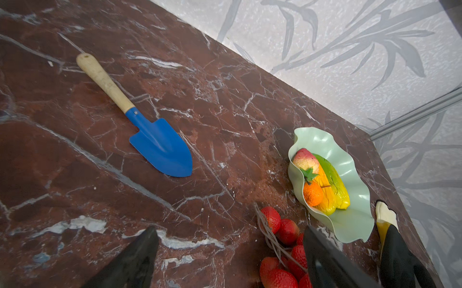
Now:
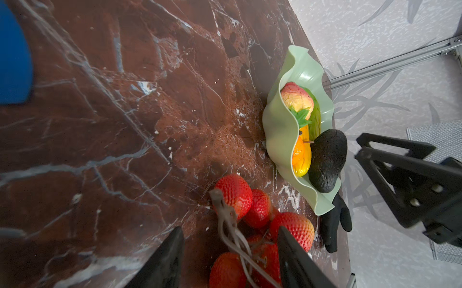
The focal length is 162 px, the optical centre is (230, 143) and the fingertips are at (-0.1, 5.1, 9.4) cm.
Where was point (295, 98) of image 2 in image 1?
[302, 161]
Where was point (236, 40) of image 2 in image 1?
[264, 131]
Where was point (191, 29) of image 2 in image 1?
[239, 134]
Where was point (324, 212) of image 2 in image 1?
[350, 240]
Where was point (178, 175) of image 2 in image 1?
[238, 206]
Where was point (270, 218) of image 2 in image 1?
[296, 236]
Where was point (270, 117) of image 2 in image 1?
[290, 173]
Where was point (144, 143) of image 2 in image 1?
[222, 189]
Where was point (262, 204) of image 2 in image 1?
[289, 226]
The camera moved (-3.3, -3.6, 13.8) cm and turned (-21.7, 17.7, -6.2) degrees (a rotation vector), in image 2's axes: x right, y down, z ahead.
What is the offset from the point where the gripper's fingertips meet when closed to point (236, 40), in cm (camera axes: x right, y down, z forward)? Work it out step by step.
Match in image 1: (264, 131)
Lens distortion: small, but non-square pixels can throw off triangulation
Estimated depth ≈ 22.1 cm
Right of the camera ≈ 0.9 cm
Down from the camera ≈ -13.1 cm
From the fingertips = (right, down, depth) − fingertips = (0.9, -13.1, 22.1) − (-0.1, 5.1, 9.4) = (1.0, -18.2, 12.7) cm
Between the fingers? no
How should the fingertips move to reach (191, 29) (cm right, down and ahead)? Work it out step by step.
Match in image 1: (239, 134)
Lens distortion: small, but non-square pixels can throw off triangulation
Estimated depth ≈ 16.5 cm
Right of the camera ≈ -3.9 cm
Down from the camera ≈ -10.9 cm
From the fingertips = (right, down, depth) − fingertips = (-3.9, -10.9, 16.5) − (-0.1, 5.1, 9.4) = (-3.8, -16.0, 7.1) cm
Between the fingers? no
